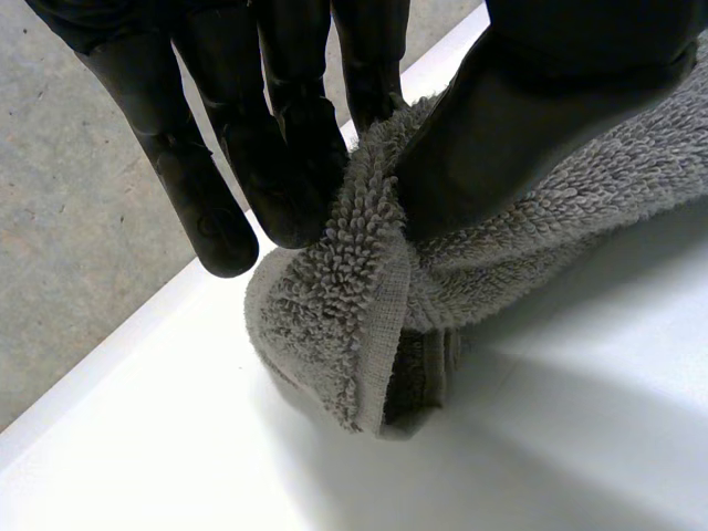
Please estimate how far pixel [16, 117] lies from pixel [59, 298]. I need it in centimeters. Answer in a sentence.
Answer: A straight line from pixel [16, 117] to pixel [59, 298] would be 21.5 centimeters long.
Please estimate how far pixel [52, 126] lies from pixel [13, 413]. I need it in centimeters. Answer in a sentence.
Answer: A straight line from pixel [52, 126] to pixel [13, 413] would be 34.9 centimeters long.
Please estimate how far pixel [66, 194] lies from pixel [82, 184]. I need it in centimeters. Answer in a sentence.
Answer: A straight line from pixel [66, 194] to pixel [82, 184] would be 2.1 centimeters long.
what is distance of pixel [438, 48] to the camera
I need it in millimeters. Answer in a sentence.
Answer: From the lens, pixel [438, 48] is about 764 millimeters away.
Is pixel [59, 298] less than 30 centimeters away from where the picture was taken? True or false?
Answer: false
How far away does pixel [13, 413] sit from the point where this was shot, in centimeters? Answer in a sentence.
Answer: The distance from the camera to pixel [13, 413] is 52.1 centimeters.
